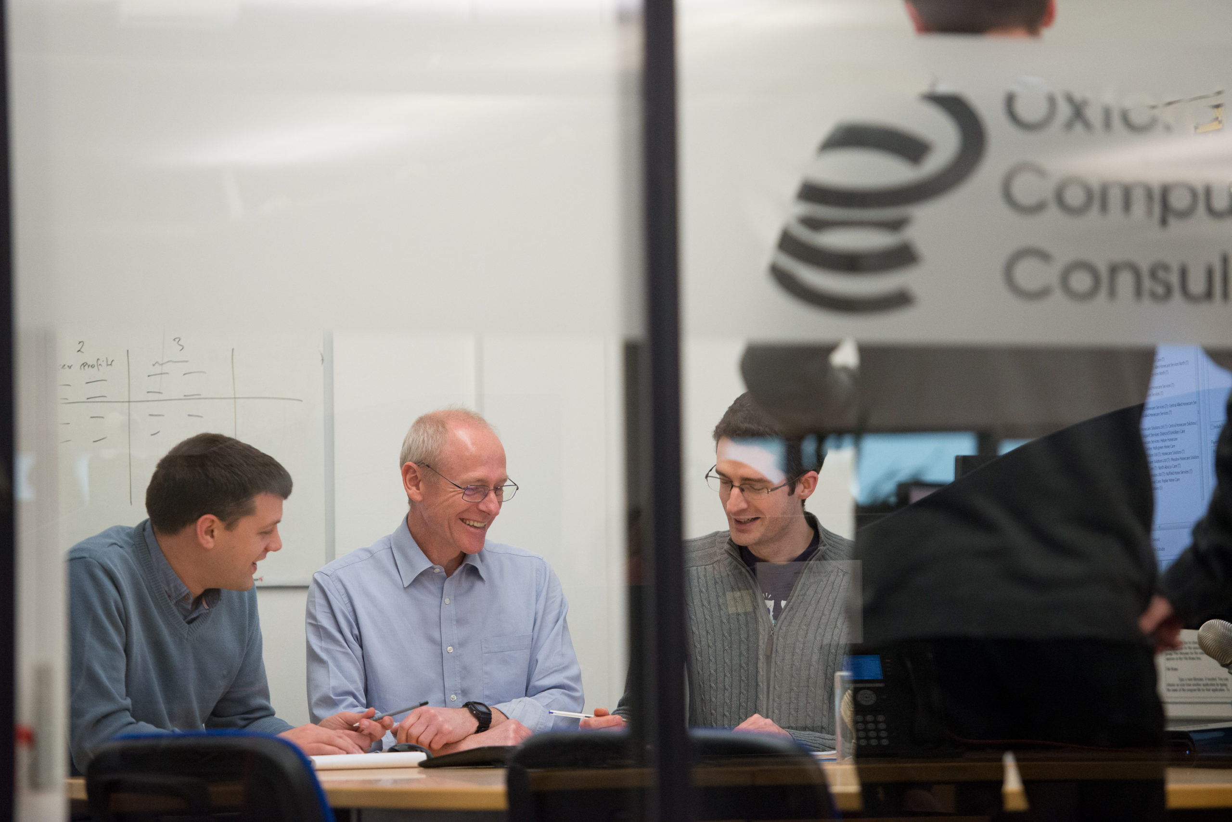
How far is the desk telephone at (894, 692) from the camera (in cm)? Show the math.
Edges: (854, 748), (960, 748)
Actual span parallel to the image plane ≈ 18.2 cm
Span in the image = 960 − 854 = 106 px
Focal length ≈ 3230 px
Depth = focal length × actual span ÷ span in the image = 3230 × 18.2 ÷ 106 = 554.6 cm
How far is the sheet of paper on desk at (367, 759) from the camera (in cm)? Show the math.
Edges: (313, 762), (426, 759)
Actual span parallel to the image plane ≈ 20.3 cm
Span in the image = √((426 − 313)² + (762 − 759)²) = 113 px
Depth = focal length × actual span ÷ span in the image = 3230 × 20.3 ÷ 113 = 580.3 cm
